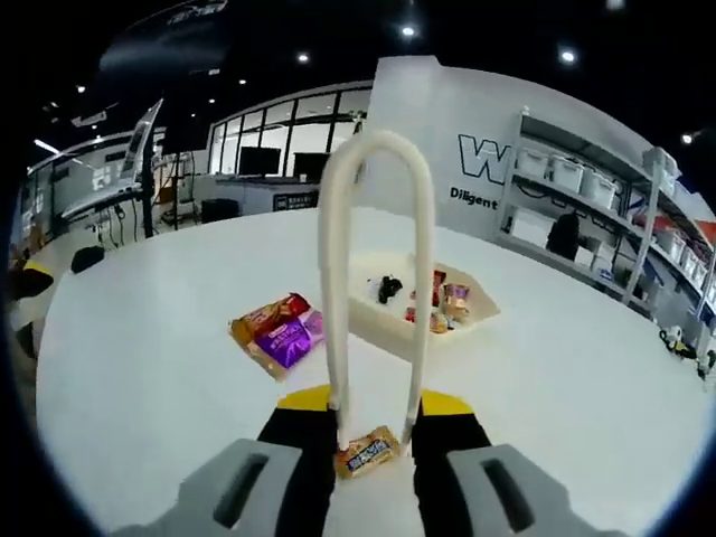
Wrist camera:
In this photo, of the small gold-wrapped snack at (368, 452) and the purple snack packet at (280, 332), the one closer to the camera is the small gold-wrapped snack.
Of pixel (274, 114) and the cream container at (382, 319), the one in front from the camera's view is the cream container at (382, 319).
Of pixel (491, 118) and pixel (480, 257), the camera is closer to pixel (480, 257).
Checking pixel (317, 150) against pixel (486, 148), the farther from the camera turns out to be pixel (317, 150).
